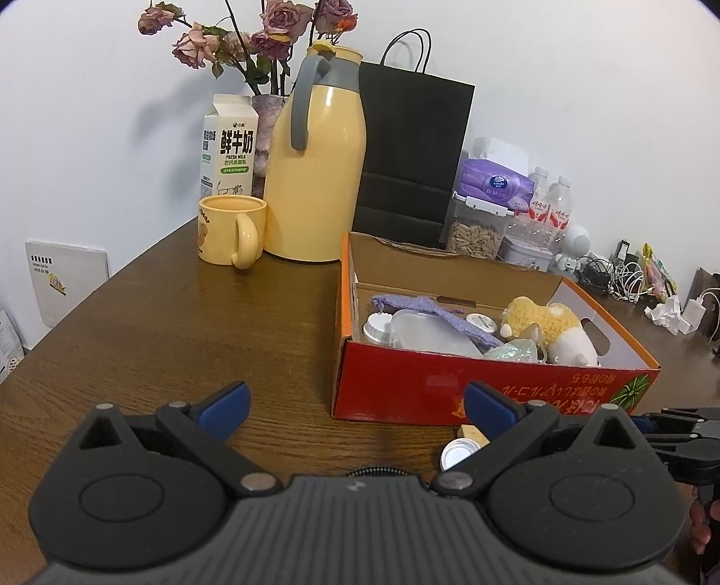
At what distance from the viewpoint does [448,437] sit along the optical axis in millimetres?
232

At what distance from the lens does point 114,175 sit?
63.0 centimetres

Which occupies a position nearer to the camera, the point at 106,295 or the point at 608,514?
the point at 608,514

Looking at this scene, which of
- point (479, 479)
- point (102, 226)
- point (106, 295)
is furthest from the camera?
point (102, 226)

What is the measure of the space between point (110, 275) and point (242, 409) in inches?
35.84

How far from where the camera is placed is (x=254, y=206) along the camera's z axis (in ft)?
1.50

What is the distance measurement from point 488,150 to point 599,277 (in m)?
0.42

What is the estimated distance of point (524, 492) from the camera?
2.02 inches

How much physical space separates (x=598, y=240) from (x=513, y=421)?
0.87 m

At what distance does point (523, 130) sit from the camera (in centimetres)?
59.8

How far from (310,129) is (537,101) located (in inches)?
21.13

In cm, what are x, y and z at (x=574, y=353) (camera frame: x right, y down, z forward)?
(22.3, 5.4, 29.2)

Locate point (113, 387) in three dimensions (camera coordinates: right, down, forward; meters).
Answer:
(-0.190, 0.067, 0.205)

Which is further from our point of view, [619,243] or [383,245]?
[619,243]

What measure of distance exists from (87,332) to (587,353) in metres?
0.50

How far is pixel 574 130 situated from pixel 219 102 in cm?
74.3

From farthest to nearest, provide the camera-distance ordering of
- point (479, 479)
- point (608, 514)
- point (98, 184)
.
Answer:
point (98, 184), point (479, 479), point (608, 514)

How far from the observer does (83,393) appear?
0.19m

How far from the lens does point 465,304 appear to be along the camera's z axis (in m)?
0.43

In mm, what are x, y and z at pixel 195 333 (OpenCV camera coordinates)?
(-151, 30, 288)

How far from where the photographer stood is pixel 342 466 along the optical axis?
19.8 cm

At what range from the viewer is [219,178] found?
1.571ft
